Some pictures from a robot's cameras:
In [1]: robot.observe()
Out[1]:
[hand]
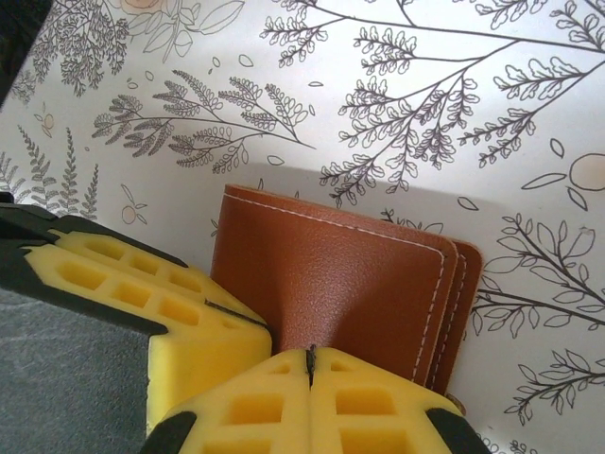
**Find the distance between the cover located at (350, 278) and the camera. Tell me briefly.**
Roughly 10cm from the viewpoint.

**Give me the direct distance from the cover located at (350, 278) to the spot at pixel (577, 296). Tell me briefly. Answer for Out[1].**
Estimated: 5cm.

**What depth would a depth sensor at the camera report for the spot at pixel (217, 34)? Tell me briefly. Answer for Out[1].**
I'd say 13cm.

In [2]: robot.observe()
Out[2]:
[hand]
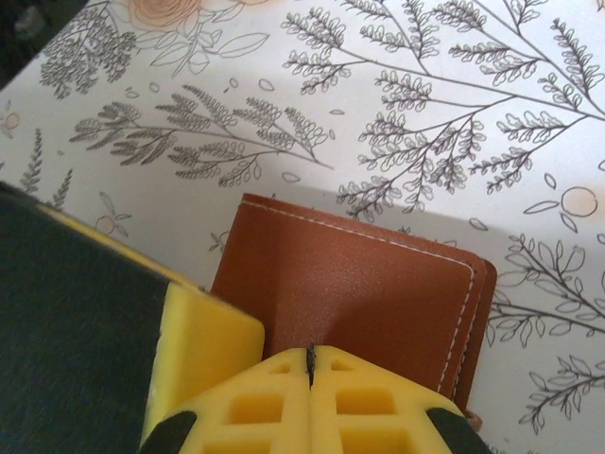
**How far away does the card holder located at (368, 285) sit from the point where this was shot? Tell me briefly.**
I'd say 10cm.

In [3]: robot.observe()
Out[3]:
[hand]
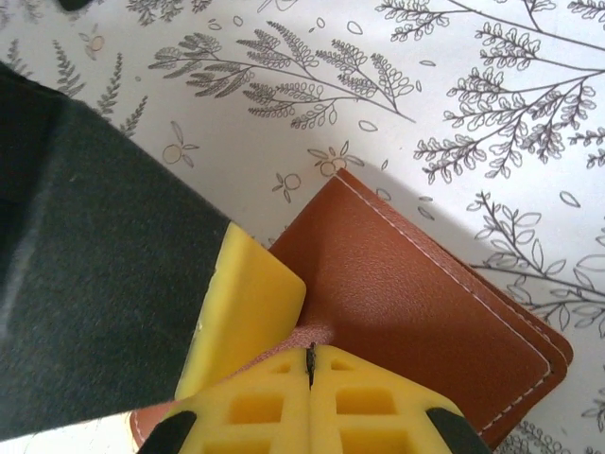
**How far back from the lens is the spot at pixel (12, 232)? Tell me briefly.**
The spot at pixel (12, 232) sits about 6cm away.

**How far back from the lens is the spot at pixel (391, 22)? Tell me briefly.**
It's roughly 12cm from the lens.

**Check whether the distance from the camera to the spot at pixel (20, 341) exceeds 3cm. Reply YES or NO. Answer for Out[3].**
YES

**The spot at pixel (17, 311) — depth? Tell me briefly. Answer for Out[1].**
Roughly 7cm.

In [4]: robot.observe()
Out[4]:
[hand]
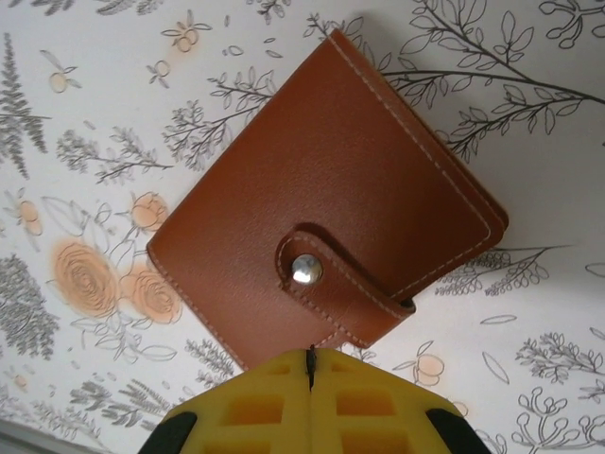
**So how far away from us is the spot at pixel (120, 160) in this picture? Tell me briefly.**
Its depth is about 15cm.

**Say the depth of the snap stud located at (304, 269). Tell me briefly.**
Roughly 11cm from the viewpoint.

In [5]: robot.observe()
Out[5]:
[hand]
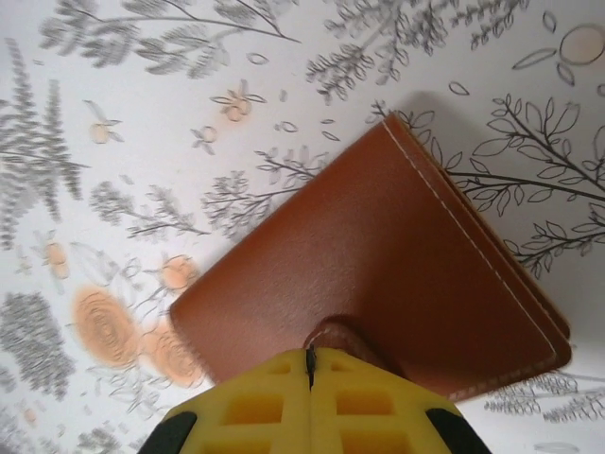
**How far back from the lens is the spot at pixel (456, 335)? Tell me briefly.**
I'd say 10cm.

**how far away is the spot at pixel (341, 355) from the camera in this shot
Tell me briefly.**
Somewhere near 8cm.

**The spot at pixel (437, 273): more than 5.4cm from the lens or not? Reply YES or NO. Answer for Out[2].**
YES

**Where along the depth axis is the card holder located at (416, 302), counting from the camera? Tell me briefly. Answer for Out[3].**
Somewhere near 9cm.

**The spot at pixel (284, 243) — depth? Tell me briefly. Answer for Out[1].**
11cm from the camera.

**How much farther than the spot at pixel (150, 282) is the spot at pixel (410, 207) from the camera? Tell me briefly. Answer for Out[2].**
The spot at pixel (410, 207) is 5cm farther back.

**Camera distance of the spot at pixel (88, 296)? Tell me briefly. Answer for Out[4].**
I'd estimate 18cm.

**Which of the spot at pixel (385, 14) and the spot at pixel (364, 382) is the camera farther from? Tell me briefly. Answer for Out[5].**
Probably the spot at pixel (385, 14).

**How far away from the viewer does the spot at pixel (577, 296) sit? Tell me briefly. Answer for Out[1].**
The depth is 9cm.

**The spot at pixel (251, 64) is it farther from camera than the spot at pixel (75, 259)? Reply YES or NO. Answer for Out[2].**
YES

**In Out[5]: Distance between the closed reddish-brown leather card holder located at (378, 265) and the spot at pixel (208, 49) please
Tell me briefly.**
They're about 9cm apart.

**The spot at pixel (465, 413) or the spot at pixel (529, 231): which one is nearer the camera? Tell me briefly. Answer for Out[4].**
The spot at pixel (529, 231) is in front.

